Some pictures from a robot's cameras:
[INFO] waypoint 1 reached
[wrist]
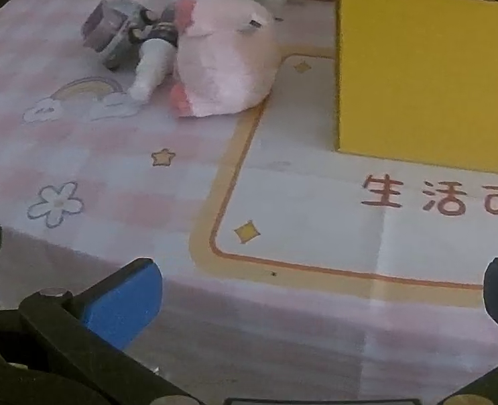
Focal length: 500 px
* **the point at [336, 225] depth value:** 28.3 cm
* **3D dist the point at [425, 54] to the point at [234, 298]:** 16.3 cm
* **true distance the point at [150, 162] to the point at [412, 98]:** 17.4 cm
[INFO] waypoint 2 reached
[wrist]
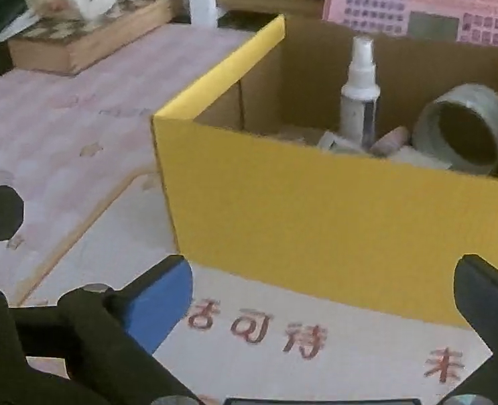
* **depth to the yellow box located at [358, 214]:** 27.6 cm
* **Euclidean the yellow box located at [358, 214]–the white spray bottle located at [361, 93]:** 16.4 cm
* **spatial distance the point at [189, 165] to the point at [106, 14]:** 53.2 cm
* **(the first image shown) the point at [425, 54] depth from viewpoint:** 24.0 cm
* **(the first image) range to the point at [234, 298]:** 26.5 cm
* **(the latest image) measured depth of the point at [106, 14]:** 73.1 cm
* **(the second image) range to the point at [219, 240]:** 34.4 cm
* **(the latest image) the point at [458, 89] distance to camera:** 39.5 cm
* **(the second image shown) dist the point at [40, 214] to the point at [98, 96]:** 22.9 cm
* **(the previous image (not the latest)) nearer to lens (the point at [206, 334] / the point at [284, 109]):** The point at [206, 334]
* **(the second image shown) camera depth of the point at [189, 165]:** 31.4 cm
